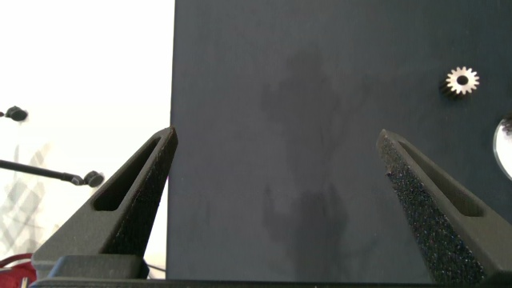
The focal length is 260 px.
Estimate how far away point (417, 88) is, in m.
0.415
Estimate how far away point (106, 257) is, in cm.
6.1
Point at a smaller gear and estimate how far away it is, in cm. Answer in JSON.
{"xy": [461, 82], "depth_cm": 38.7}
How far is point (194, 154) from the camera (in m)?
0.481
